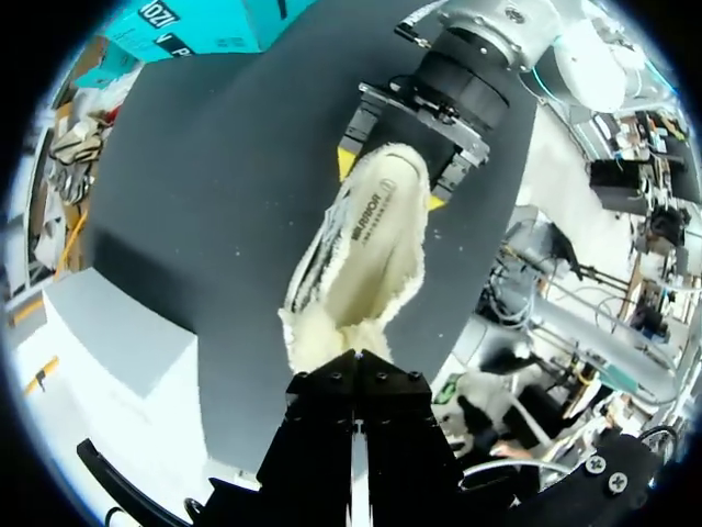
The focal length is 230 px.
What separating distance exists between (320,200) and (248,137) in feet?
0.379

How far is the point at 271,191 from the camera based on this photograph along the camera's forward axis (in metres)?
0.231

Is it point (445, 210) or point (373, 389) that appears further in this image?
point (445, 210)

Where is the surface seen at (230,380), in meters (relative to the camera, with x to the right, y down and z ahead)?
(-0.185, 0.162, 0.275)

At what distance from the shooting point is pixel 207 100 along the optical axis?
0.605 ft

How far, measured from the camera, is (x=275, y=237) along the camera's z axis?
0.243m

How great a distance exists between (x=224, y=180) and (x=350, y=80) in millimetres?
189

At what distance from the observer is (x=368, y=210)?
227 mm

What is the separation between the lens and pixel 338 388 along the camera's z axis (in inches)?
3.12

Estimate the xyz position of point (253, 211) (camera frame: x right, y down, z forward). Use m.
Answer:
(-0.114, -0.064, 0.232)

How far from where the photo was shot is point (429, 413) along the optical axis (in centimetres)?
7.0

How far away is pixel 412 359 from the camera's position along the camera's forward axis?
312 mm

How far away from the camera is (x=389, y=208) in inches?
8.93

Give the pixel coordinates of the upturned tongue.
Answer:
(333,329)

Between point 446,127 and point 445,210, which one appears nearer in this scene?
point 446,127

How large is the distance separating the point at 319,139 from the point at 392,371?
0.773ft

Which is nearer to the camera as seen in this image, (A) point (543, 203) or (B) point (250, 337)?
(B) point (250, 337)

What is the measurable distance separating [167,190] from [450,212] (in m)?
0.359
